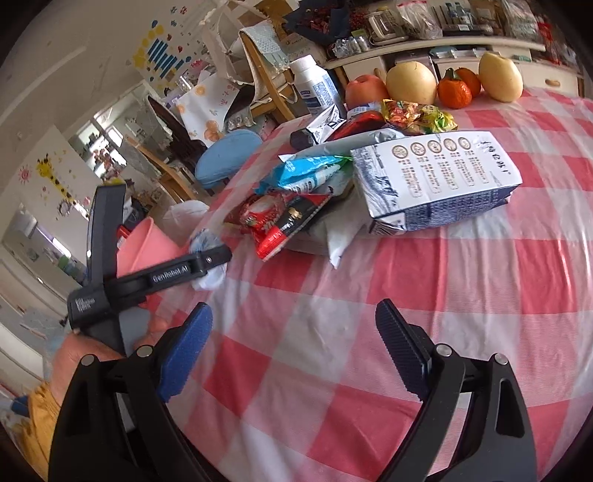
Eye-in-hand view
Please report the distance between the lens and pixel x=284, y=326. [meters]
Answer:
0.168 meters.
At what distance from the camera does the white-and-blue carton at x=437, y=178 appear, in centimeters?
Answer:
12.1 centimeters.
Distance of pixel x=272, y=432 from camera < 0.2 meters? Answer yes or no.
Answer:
Yes.
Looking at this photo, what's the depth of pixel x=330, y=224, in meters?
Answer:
0.168 meters.
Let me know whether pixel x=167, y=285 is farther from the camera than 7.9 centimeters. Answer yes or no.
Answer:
Yes.
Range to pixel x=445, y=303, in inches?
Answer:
4.5 inches.
